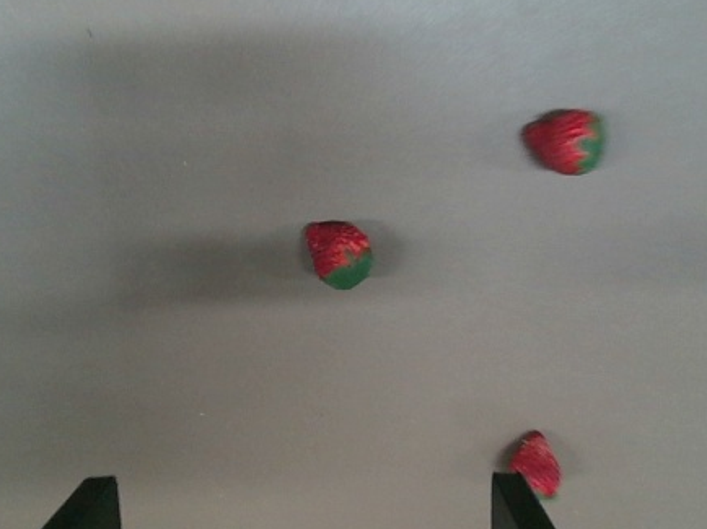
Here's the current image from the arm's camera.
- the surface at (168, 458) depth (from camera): 38.7cm
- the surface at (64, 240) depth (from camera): 33.9cm
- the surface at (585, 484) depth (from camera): 39.3cm
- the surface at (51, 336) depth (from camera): 35.7cm
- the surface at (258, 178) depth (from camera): 32.5cm
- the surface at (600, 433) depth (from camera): 38.2cm
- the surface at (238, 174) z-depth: 32.5cm
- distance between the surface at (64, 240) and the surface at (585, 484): 34.1cm
